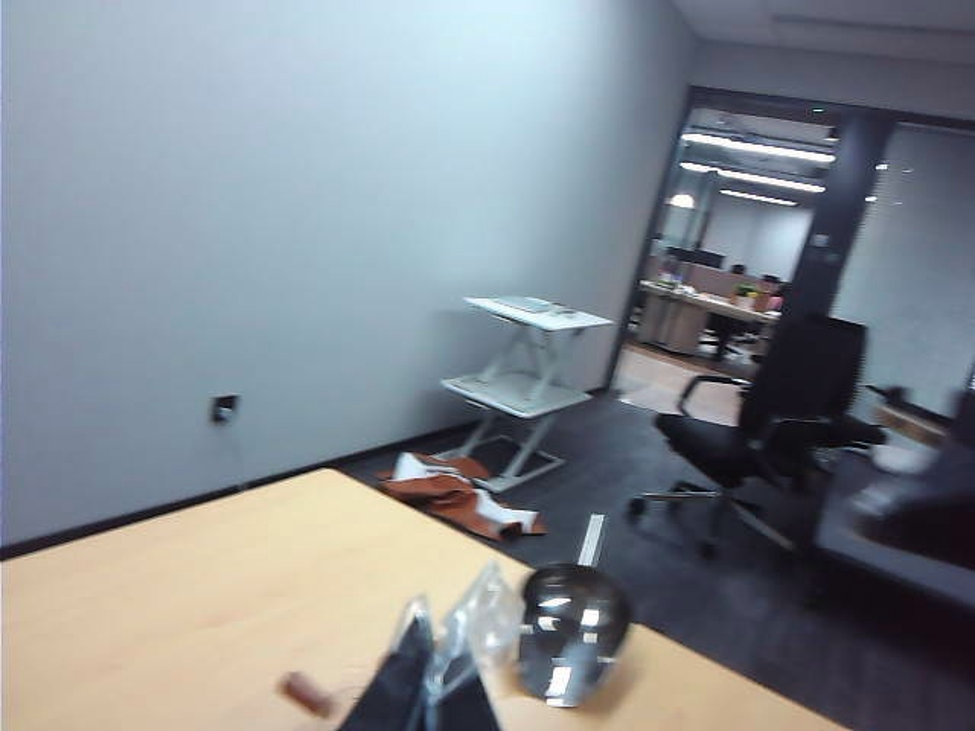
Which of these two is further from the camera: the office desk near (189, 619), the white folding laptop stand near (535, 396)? The white folding laptop stand
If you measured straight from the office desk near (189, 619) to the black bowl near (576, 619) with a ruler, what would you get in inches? Roughly 15 in
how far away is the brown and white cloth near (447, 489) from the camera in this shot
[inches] Roughly 101 in
